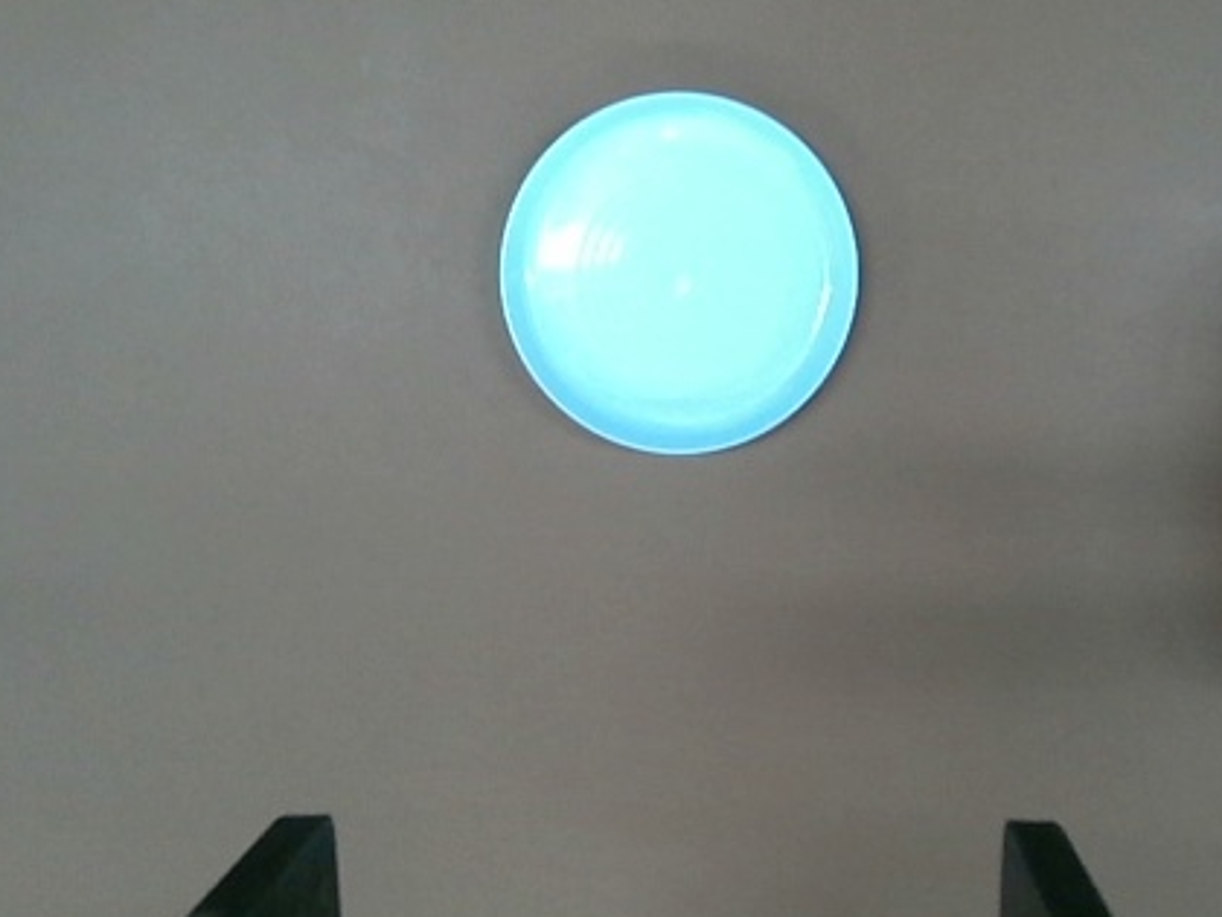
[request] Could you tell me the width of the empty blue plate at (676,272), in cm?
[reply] 18.7 centimetres
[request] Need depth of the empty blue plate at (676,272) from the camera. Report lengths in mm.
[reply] 594 millimetres
